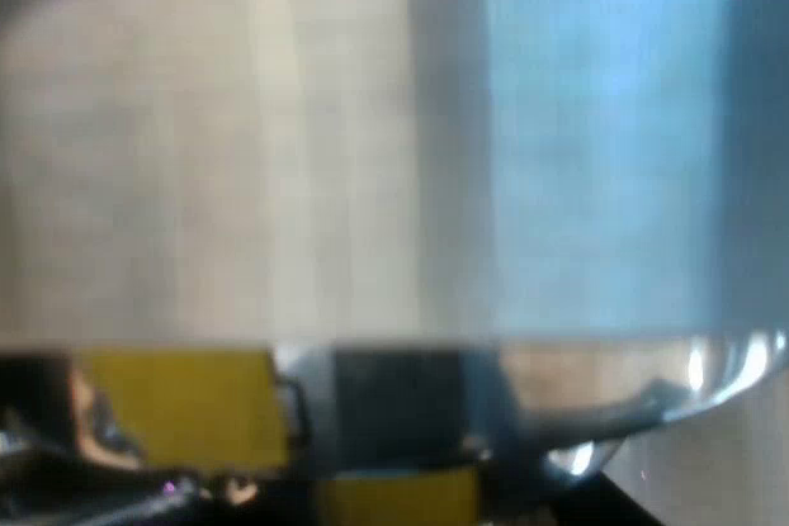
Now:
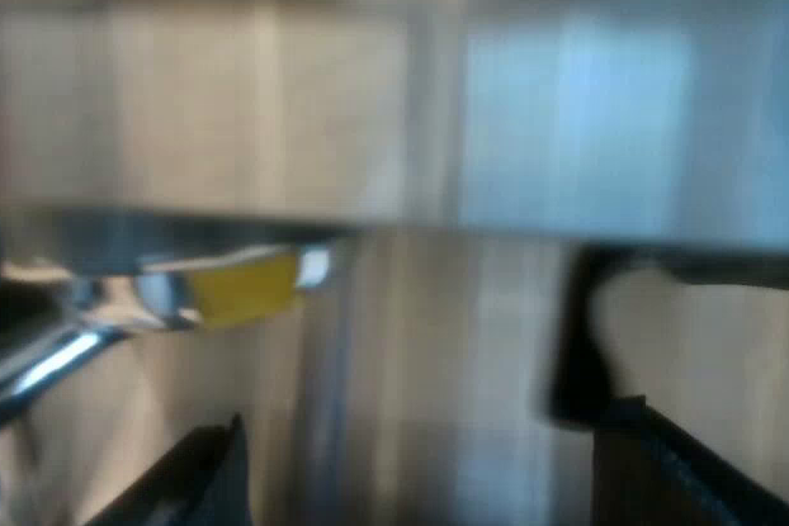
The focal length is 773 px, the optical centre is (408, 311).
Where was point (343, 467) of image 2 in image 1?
out of view
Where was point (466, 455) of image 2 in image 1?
out of view
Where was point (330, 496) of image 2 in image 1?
out of view
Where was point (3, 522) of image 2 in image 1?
out of view
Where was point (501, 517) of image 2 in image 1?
out of view
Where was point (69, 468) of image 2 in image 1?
out of view
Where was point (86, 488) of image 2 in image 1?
out of view
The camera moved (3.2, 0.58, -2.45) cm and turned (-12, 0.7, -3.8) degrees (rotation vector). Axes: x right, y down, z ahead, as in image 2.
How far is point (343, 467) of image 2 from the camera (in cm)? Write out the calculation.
Match in image 1: out of view, so can't triangulate
Depth by eye ≈ 22.0 cm
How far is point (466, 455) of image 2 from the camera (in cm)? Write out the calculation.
Match in image 1: out of view, so can't triangulate
Depth by eye ≈ 21.4 cm
